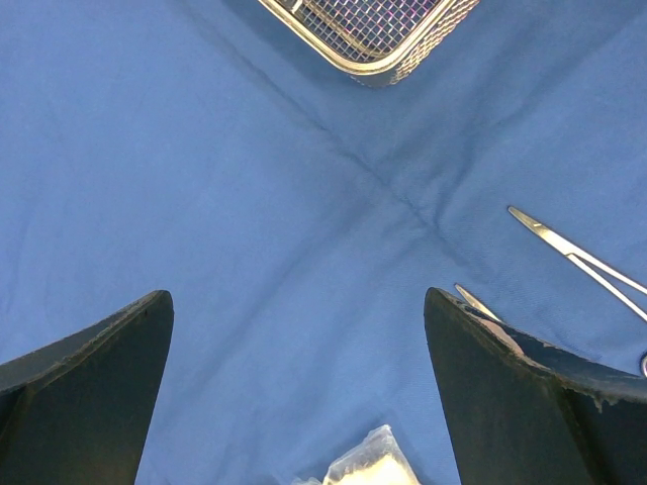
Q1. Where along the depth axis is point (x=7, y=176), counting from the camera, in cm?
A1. 38.0 centimetres

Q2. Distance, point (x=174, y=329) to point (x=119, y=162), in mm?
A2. 143 millimetres

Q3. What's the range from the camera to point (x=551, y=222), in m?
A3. 0.269 metres

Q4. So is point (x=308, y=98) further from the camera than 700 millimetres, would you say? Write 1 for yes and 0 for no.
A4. 0

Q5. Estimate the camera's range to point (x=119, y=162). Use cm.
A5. 34.7 centimetres

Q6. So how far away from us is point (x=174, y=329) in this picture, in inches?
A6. 13.7 inches

